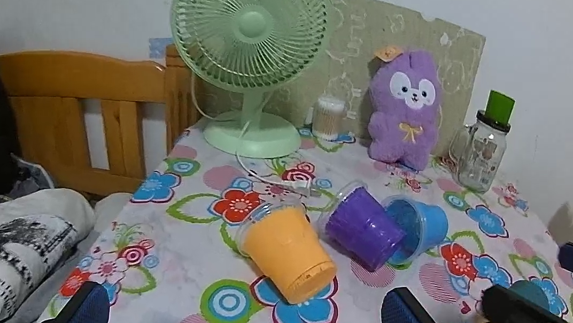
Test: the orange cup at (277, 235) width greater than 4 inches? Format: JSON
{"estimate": false}
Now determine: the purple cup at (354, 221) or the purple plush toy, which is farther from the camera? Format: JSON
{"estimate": "purple plush toy"}
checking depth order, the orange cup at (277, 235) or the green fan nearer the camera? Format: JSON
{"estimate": "orange cup"}
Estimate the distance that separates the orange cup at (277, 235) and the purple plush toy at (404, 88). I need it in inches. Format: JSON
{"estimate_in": 16}
